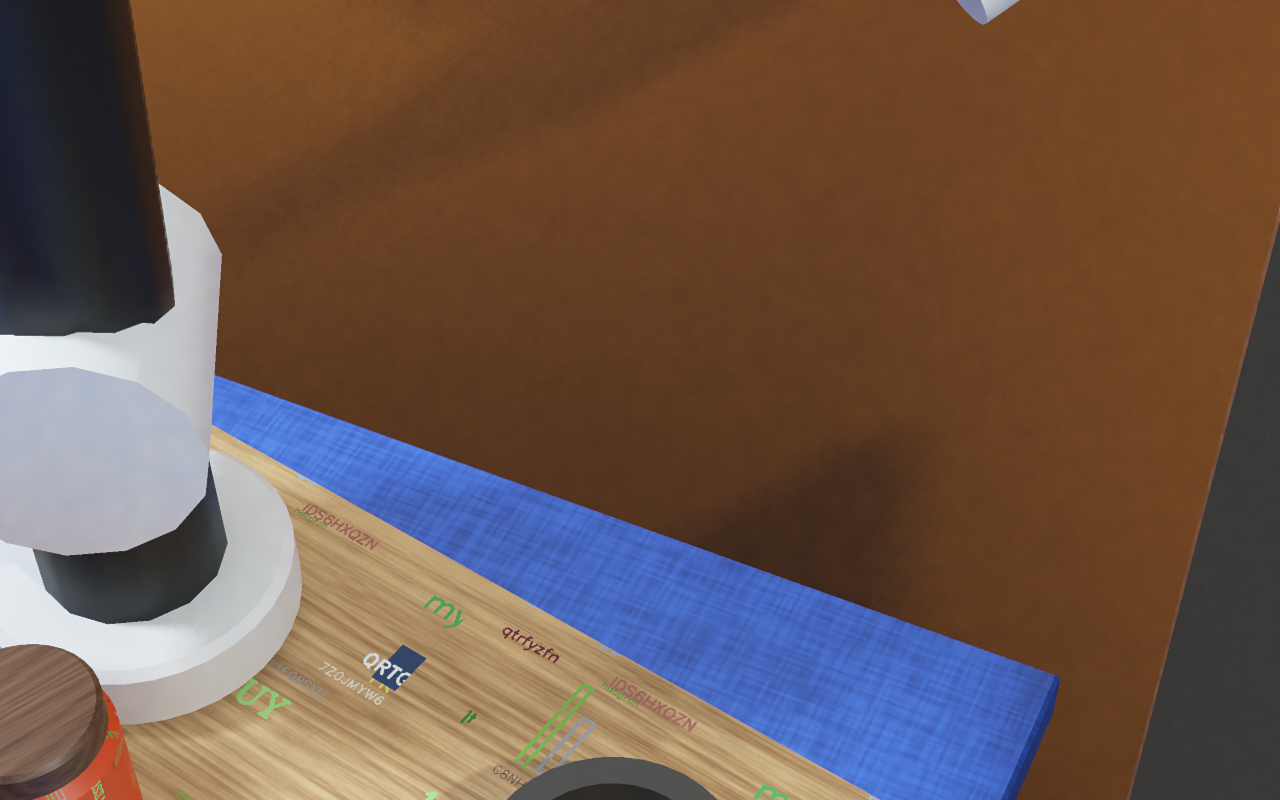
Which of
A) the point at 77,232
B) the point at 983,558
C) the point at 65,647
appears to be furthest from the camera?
the point at 983,558

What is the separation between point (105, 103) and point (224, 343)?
84.9cm

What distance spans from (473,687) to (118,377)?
0.729ft

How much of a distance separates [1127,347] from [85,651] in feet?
1.930

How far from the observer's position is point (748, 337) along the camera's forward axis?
52.23 inches

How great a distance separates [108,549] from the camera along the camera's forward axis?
848mm

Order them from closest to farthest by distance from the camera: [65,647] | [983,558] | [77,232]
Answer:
1. [77,232]
2. [65,647]
3. [983,558]

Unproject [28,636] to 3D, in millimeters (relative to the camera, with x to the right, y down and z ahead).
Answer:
(-249, 96, 901)

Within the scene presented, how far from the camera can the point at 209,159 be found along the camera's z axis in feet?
4.733

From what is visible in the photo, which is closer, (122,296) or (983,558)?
(122,296)

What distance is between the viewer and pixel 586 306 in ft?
4.506

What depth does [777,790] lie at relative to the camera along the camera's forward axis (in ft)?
2.910

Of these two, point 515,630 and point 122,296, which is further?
point 515,630

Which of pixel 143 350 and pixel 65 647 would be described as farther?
pixel 65 647

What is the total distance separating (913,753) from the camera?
0.899 m

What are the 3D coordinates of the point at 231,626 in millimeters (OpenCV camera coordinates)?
(-167, 92, 904)

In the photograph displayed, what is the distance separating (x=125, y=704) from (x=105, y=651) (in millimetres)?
23

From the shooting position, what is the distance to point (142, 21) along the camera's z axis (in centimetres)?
138.1

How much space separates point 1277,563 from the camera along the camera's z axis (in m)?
1.823

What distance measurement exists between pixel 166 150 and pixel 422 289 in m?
0.195

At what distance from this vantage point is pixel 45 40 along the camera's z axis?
70.3 centimetres

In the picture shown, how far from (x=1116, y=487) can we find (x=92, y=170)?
70.9 centimetres

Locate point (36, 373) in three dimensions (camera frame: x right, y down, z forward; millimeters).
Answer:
(-212, -9, 778)
